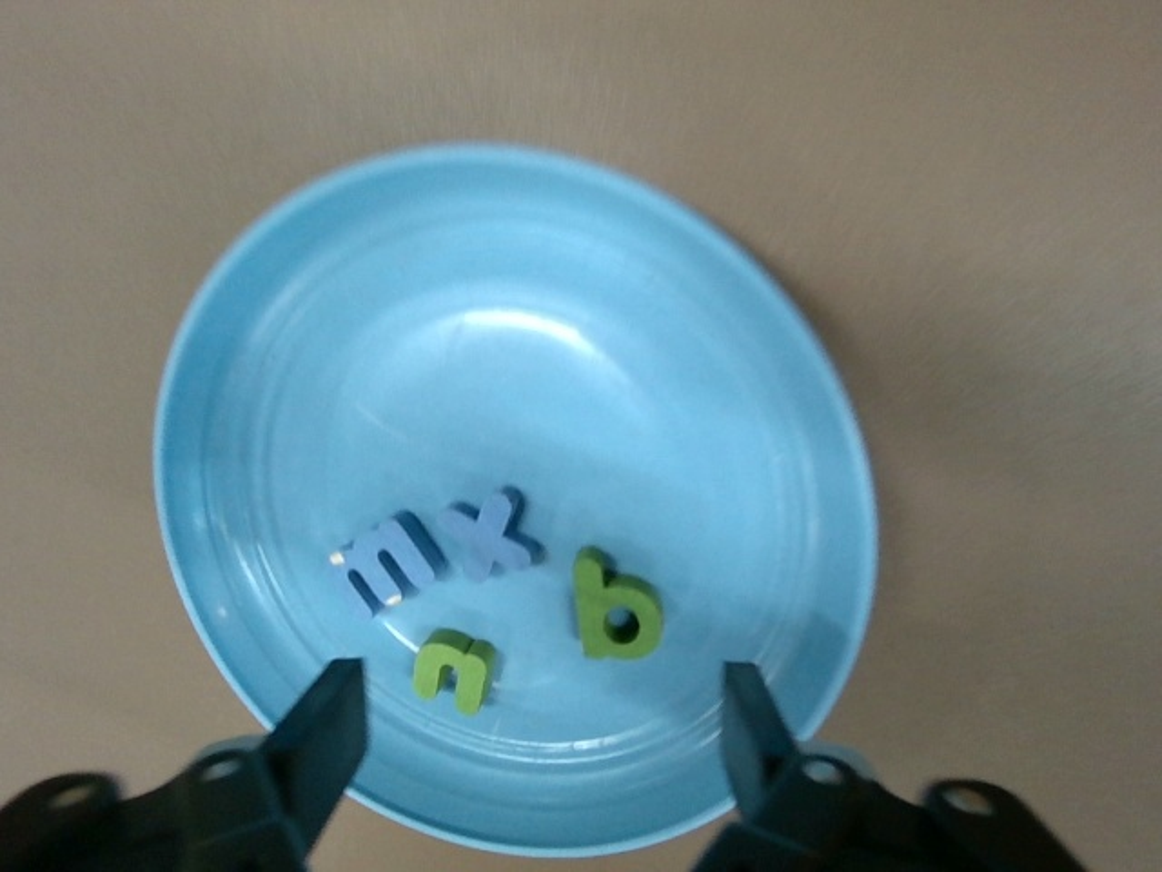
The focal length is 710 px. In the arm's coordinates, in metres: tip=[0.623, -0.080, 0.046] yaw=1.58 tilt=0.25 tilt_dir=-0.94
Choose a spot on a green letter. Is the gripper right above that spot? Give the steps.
Green letter: at (620, 609)
Spot straight below the gripper: (578, 629)
Error right in the picture ~ 0.011 m
Error up in the picture ~ 0.004 m
Picture right, in the arm's axes = (cos(yaw), sin(yaw)) = (cos(1.58), sin(1.58)) = (-0.009, 1.000)
Picture up, in the arm's axes = (-sin(yaw), cos(yaw)) = (-1.000, -0.009)
Move = error right * picture right + error up * picture up = 0.011 * (-0.009, 1.000) + 0.004 * (-1.000, -0.009) = (-0.004, 0.011) m
New position = tip + move = (0.623, -0.080) + (-0.004, 0.011) = (0.619, -0.069) m
Distance to move = sqrt((-0.004)**2 + 0.011**2) = 0.012 m
Lined up (within 0.02 m)? 0.012 < 0.02, so yes
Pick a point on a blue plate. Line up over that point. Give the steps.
Blue plate: at (458, 322)
Spot straight below the gripper: (578, 629)
Error right in the picture ~ -0.032 m
Error up in the picture ~ 0.086 m
Picture right, in the arm's axes = (cos(yaw), sin(yaw)) = (cos(1.58), sin(1.58)) = (-0.009, 1.000)
Picture up, in the arm's axes = (-sin(yaw), cos(yaw)) = (-1.000, -0.009)
Move = error right * picture right + error up * picture up = -0.032 * (-0.009, 1.000) + 0.086 * (-1.000, -0.009) = (-0.086, -0.033) m
New position = tip + move = (0.623, -0.080) + (-0.086, -0.033) = (0.537, -0.113) m
Distance to move = sqrt((-0.086)**2 + (-0.033)**2) = 0.092 m
Lined up before the move (within 0.02 m)? 0.092 >= 0.02, so no
